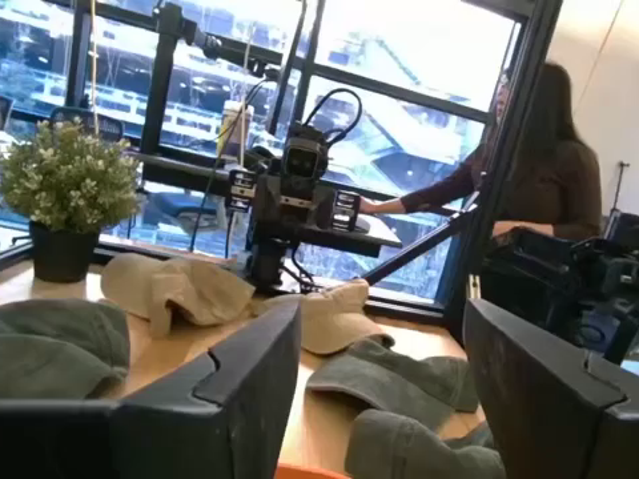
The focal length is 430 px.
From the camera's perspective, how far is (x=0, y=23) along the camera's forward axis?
2.756 metres

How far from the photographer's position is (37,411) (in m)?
0.036

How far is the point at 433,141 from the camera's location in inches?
103.96

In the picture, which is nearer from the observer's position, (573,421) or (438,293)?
(573,421)

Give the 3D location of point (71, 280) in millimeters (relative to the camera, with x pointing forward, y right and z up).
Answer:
(655, -365, -60)

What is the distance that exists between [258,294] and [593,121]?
304.9cm

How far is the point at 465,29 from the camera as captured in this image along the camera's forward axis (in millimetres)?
2467

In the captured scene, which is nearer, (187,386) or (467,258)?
(187,386)

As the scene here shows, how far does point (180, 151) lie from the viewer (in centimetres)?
130.8

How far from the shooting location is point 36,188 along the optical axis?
1.849ft

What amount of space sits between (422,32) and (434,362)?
2420mm

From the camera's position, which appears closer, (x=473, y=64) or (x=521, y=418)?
(x=521, y=418)

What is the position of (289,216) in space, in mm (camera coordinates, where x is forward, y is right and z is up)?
(602, -40, 32)

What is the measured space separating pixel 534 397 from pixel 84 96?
3619mm

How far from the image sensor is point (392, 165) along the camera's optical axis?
105.60 inches

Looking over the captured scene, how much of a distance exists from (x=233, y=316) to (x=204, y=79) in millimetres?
1580

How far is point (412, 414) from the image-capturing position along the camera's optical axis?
446 mm

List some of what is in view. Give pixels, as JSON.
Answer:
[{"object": "person", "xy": [523, 145]}]
